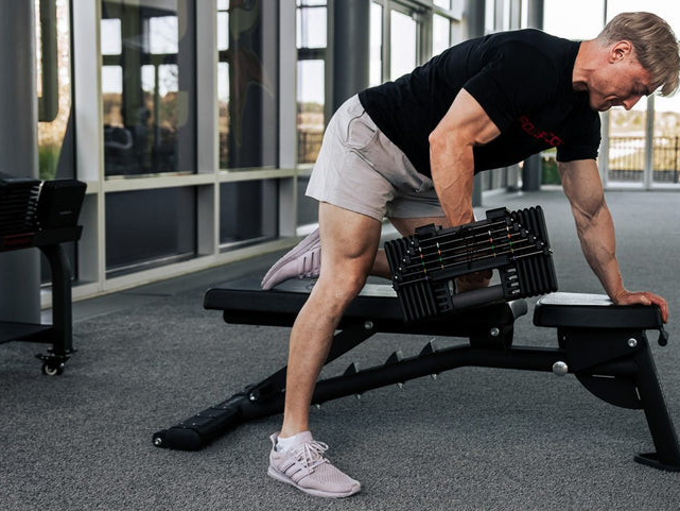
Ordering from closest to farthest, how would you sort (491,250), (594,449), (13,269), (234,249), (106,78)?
1. (491,250)
2. (594,449)
3. (13,269)
4. (106,78)
5. (234,249)

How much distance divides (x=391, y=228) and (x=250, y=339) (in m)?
4.97

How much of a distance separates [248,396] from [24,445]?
61 centimetres

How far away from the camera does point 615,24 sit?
201 cm

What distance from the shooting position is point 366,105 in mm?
2237

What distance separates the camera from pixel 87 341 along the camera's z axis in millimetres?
3653

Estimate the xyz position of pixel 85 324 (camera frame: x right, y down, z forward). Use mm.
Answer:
(-1110, 301, 3969)

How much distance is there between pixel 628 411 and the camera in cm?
274

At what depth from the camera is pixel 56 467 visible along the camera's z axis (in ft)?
7.37

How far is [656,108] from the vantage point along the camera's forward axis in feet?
46.7

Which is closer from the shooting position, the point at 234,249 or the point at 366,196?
the point at 366,196

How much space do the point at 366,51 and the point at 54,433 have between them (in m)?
5.51

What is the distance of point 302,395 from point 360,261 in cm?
35

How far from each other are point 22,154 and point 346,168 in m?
1.82

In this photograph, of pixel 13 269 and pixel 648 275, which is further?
pixel 648 275

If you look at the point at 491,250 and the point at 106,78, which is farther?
the point at 106,78

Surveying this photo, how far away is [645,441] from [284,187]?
15.4 ft

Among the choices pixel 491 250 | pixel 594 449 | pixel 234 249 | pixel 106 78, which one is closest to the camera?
pixel 491 250

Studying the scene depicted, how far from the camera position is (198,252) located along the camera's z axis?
232 inches

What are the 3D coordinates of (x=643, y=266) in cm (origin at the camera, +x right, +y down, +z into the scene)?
(198, 7, 594)

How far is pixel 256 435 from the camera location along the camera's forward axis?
98.7 inches

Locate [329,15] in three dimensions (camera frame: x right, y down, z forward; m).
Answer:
(-0.09, -1.94, 7.38)

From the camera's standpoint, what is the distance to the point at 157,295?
4772 mm
